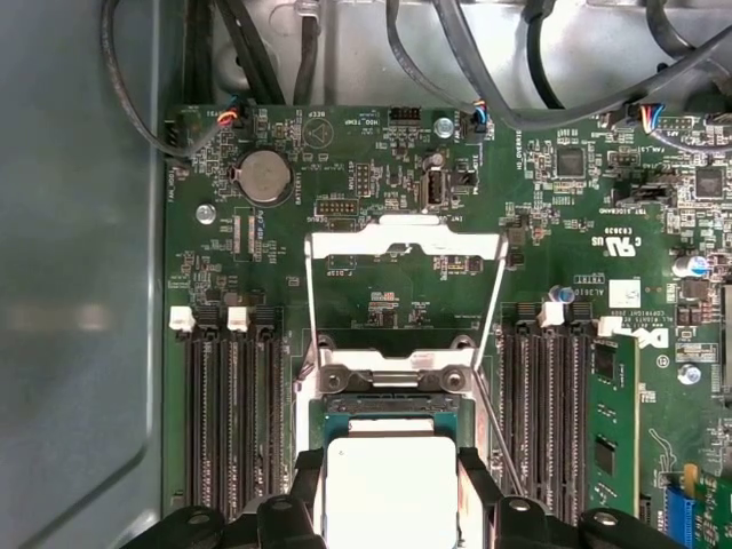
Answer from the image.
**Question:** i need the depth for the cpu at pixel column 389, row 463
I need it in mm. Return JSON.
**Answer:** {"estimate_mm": 145}

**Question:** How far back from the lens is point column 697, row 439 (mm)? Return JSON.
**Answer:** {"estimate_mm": 182}

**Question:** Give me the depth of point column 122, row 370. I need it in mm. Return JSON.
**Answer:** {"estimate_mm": 152}

